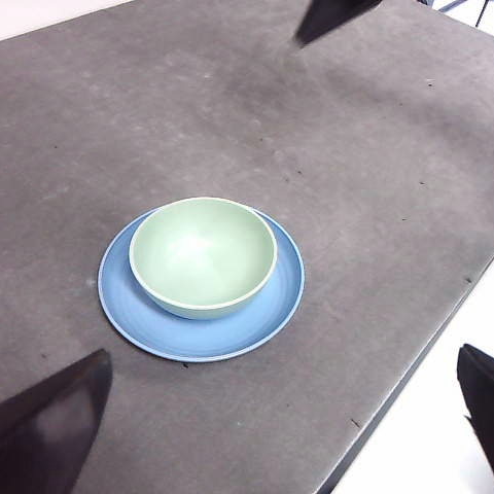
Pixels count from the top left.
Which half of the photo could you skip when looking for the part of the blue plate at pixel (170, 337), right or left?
Right.
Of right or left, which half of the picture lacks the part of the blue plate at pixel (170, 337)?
Right.
